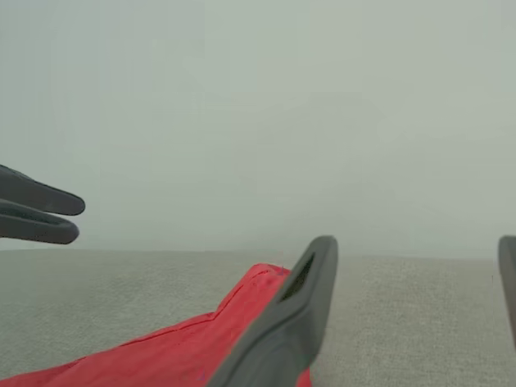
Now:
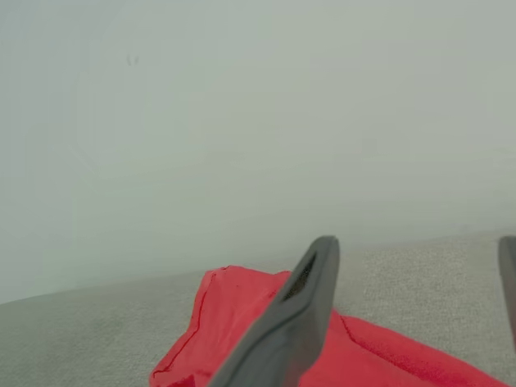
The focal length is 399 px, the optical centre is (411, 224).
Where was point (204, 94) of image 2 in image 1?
[259, 87]
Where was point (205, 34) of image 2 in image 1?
[275, 33]
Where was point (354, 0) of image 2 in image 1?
[420, 29]
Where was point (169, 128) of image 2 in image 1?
[218, 112]
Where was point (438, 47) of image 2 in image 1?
[488, 85]
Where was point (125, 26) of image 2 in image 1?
[201, 11]
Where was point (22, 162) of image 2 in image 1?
[62, 118]
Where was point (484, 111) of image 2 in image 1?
out of view
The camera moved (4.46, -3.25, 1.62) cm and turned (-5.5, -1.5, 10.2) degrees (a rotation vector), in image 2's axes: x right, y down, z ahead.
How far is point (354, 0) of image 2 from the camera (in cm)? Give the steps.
Match in image 1: (420, 29)
Lens distortion: small
With the camera's turn undone = (420, 29) rotated by (5.5, 1.5, -10.2) degrees = (391, -20)
Shift in x = 391 - 354 = 37 px
Pixels from centre = 391 - 411 = -20 px
Depth = (focal length × move right - pixels from centre × move ahead) / shift = (399 × 4.46 - (-20) × 1.62) / 37 = (1779.54 - (-32.4)) / 37 = 1811.94 / 37 = 49.0 cm
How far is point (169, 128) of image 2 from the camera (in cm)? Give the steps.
Match in image 1: (218, 112)
Lens distortion: small
With the camera's turn undone = (218, 112) rotated by (5.5, 1.5, -10.2) degrees = (205, 108)
Shift in x = 205 - 169 = 36 px
Pixels from centre = 205 - 411 = -206 px
Depth = (focal length × move right - pixels from centre × move ahead) / shift = (399 × 4.46 - (-206) × 1.62) / 36 = (1779.54 - (-333.72)) / 36 = 2113.26 / 36 = 58.7 cm
